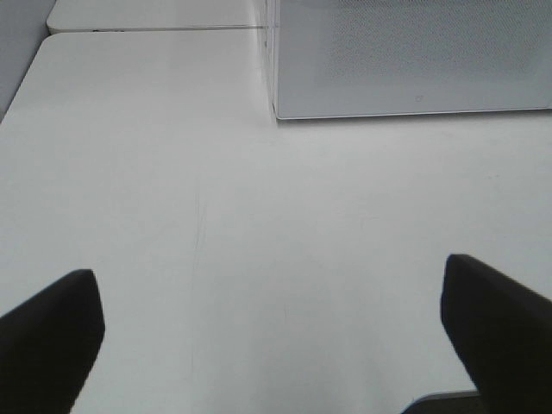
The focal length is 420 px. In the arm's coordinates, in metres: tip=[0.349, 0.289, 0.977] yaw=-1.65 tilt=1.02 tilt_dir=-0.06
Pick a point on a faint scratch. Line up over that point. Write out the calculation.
Faint scratch: at (198, 234)
Where the gripper would land: below the picture
Error right in the picture ≈ -0.079 m
Error up in the picture ≈ 0.189 m
Picture right, in the arm's axes = (cos(yaw), sin(yaw)) = (cos(-1.65), sin(-1.65)) = (-0.079, -0.997)
Picture up, in the arm's axes = (-sin(yaw), cos(yaw)) = (0.997, -0.079)
Move = error right × picture right + error up × picture up = -0.079 × (-0.079, -0.997) + 0.189 × (0.997, -0.079) = (0.195, 0.064) m
New position = tip + move = (0.349, 0.289) + (0.195, 0.064) = (0.544, 0.353) m
Length of the move = √(0.195² + 0.064²) = 0.205 m
Lined up before the move (within 0.02 m)? 0.205 ≥ 0.02, so no
